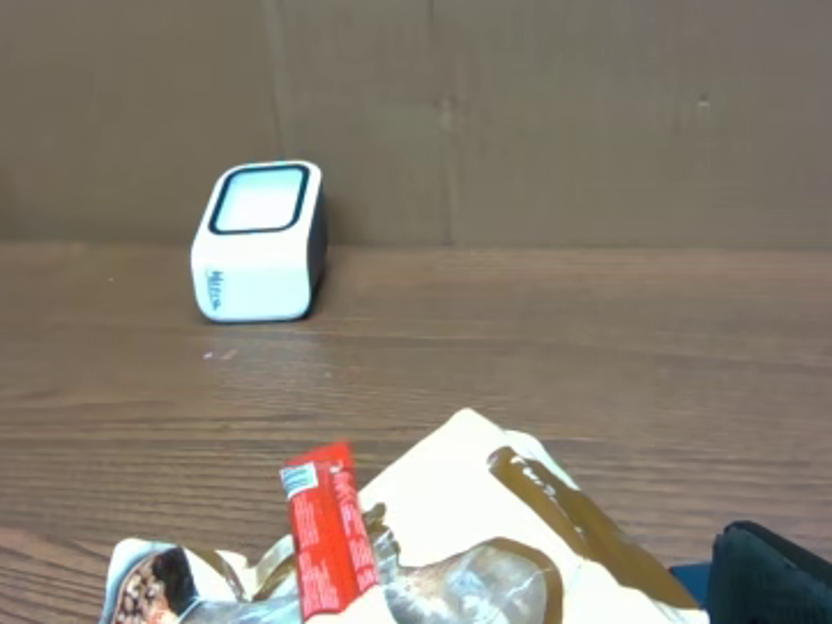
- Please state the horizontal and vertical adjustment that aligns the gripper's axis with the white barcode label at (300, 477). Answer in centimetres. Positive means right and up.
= (-2.4, -13.9)
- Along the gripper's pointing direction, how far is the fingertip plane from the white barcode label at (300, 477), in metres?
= 0.186
